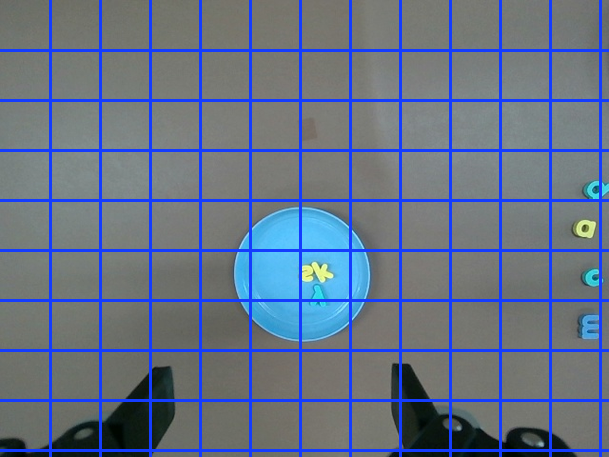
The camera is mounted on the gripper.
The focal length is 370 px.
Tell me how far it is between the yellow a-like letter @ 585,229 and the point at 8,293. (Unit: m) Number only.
0.896
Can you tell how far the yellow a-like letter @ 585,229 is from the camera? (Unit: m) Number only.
0.520
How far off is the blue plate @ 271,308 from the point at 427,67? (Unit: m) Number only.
0.416
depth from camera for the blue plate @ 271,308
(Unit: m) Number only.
0.561
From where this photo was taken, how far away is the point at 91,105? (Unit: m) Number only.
0.555
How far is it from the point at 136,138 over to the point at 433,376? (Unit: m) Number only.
0.578
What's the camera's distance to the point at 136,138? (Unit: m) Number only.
0.556
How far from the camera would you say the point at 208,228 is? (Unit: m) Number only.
0.563
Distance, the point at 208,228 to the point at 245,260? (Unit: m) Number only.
0.076
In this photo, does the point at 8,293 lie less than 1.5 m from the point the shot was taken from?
yes
